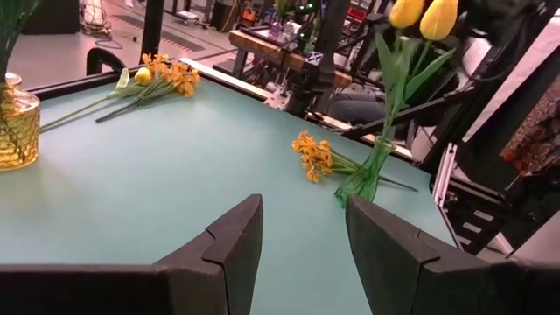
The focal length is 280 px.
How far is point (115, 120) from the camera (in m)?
0.478
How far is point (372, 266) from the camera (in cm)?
8.2
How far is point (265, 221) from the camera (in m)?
0.395
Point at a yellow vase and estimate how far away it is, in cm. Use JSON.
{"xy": [20, 103], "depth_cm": 31.1}
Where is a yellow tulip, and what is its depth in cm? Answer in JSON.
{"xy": [440, 16], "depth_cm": 33.4}
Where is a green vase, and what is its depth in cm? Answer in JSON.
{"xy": [359, 185], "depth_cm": 48.7}
